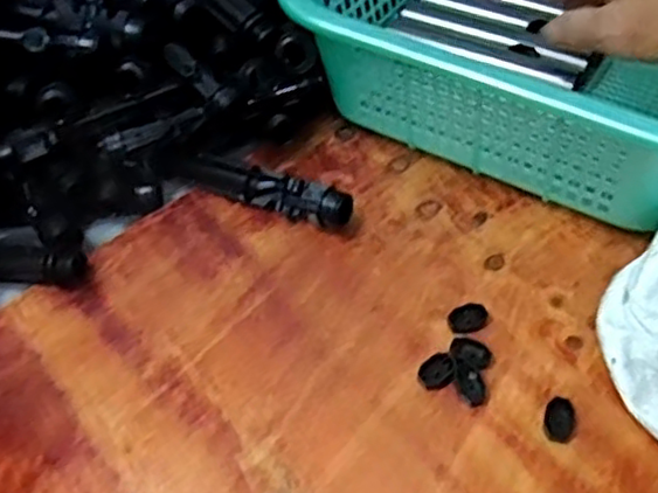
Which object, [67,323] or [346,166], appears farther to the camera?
[346,166]

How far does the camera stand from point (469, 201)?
47.0 cm

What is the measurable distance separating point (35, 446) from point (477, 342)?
0.24 meters

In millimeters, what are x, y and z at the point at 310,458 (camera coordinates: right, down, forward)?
(-9, 106, 371)

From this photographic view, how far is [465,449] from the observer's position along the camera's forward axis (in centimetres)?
36.9

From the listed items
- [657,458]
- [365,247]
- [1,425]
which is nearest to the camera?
[657,458]

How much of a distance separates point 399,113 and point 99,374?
0.769 feet

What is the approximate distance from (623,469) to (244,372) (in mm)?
198

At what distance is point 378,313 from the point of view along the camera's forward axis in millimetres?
422

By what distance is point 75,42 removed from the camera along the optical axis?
0.45m

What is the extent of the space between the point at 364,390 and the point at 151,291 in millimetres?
143

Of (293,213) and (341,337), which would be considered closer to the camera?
(341,337)

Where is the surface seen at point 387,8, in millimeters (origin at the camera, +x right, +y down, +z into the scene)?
(43, -174, 543)

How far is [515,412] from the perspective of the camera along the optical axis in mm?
379

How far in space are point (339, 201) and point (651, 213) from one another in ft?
0.58

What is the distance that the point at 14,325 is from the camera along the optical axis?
1.429ft

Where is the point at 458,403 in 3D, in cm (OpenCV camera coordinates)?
(6.7, 8.2, 38.5)

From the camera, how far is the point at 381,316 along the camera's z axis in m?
0.42

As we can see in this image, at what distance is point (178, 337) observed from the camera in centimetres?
42.2

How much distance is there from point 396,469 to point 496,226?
0.17m

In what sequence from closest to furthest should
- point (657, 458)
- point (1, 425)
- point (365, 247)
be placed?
point (657, 458) → point (1, 425) → point (365, 247)

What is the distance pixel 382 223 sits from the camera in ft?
1.52
